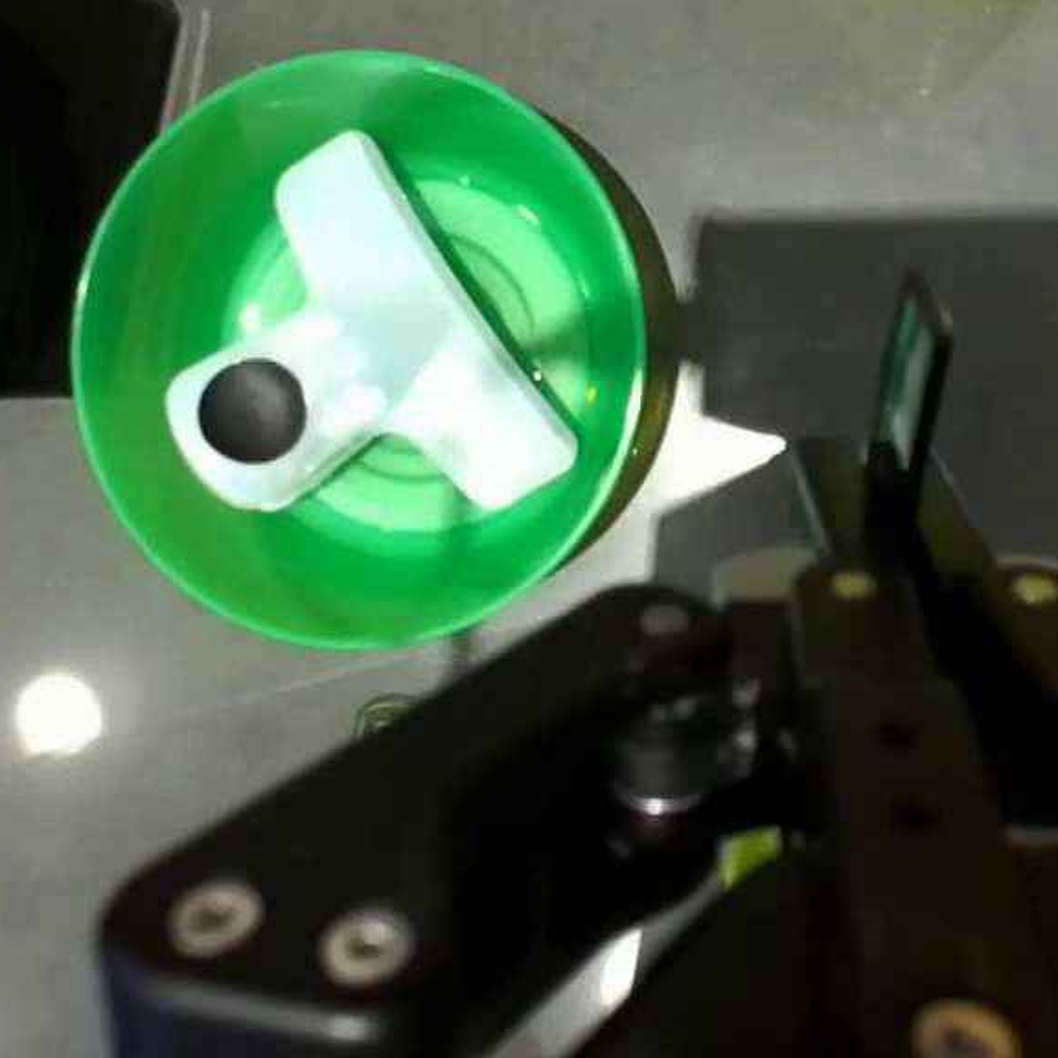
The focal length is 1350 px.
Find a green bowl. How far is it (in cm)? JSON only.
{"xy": [372, 567], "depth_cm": 30.5}
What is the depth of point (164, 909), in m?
0.085
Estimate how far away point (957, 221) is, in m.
0.298
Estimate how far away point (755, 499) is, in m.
0.306
